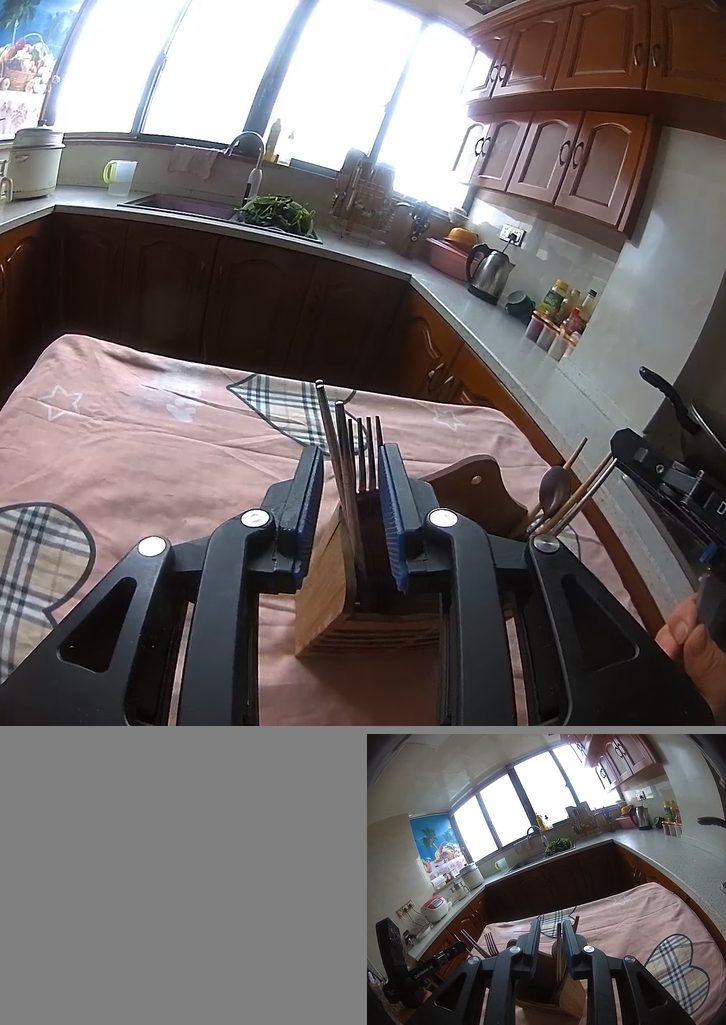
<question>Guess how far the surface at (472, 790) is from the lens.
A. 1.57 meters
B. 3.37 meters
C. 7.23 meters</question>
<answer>A</answer>
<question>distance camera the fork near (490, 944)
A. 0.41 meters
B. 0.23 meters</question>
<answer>B</answer>
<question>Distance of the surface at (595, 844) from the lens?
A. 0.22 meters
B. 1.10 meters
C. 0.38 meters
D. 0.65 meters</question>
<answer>B</answer>
